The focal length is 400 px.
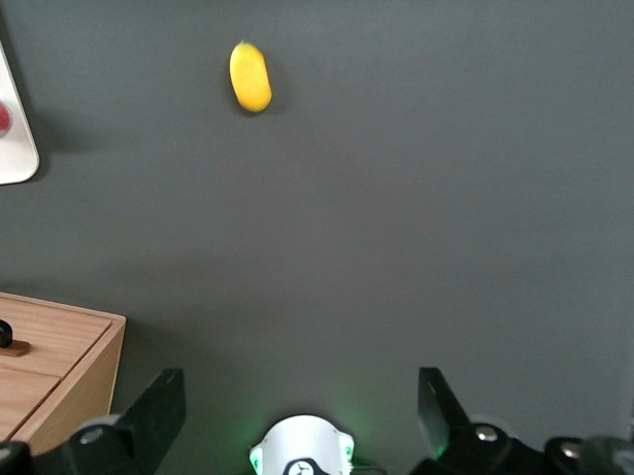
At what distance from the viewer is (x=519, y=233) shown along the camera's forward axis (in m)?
0.64

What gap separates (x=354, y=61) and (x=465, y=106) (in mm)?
176

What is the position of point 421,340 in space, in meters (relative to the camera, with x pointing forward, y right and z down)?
(0.680, 0.179, 0.178)

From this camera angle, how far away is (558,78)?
57.5cm

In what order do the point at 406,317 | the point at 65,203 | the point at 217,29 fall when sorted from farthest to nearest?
the point at 406,317 > the point at 65,203 > the point at 217,29

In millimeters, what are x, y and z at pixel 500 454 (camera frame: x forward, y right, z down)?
(85, 40, 48)

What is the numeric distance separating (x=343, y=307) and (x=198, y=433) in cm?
34.0

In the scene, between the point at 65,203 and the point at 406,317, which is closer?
the point at 65,203

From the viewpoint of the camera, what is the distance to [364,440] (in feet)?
2.39

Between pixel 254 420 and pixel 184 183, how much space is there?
424 mm

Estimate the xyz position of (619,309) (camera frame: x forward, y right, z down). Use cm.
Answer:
(70.2, 54.5, 13.0)

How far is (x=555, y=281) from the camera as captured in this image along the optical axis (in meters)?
0.67

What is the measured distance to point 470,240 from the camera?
2.086ft

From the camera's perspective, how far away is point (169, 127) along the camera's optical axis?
546 mm

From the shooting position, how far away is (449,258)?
642 millimetres

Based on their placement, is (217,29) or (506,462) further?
(217,29)

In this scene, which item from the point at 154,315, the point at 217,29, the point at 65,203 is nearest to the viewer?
the point at 217,29

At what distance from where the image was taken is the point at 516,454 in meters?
0.09

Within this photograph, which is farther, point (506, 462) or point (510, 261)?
point (510, 261)

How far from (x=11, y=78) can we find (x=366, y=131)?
470mm

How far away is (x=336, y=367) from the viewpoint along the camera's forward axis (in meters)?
0.68

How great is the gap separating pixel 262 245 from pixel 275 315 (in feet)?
0.39

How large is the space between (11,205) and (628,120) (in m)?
0.92
